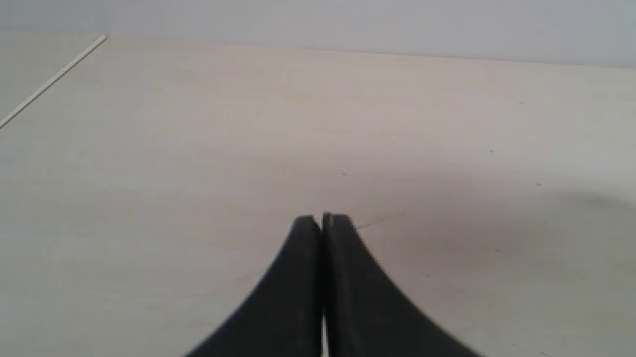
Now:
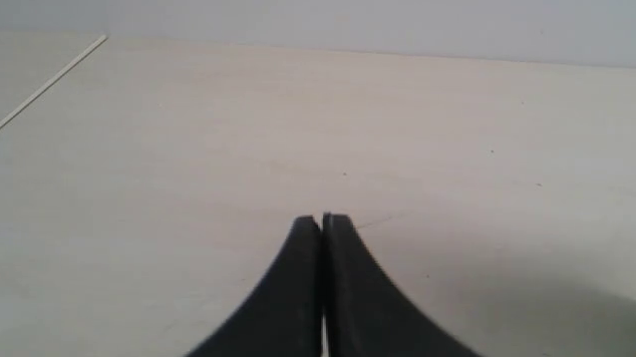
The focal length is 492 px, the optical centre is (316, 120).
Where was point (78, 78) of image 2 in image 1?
[77, 78]
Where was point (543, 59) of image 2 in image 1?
[542, 60]
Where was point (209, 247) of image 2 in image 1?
[209, 246]
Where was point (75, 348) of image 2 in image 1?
[75, 348]
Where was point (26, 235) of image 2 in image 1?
[25, 234]
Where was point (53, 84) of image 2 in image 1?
[52, 84]
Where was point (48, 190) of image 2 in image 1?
[48, 189]
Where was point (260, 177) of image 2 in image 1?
[260, 177]
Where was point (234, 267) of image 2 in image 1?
[234, 266]
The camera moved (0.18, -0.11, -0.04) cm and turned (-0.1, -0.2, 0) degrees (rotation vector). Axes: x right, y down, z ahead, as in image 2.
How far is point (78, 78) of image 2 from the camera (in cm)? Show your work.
In image 1: (77, 78)
Lens distortion: small
Corrected for the turn = (77, 78) rotated by (0.1, 0.2, 0) degrees = (79, 77)
Shift in x = 79 - 78 = 1 px, too small to triangulate
Depth ≈ 59.8 cm
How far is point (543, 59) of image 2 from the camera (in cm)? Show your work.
In image 1: (542, 60)
Lens distortion: small
Corrected for the turn = (542, 60) rotated by (0.1, 0.2, 0) degrees = (544, 59)
Shift in x = 544 - 543 = 1 px, too small to triangulate
Depth ≈ 67.2 cm
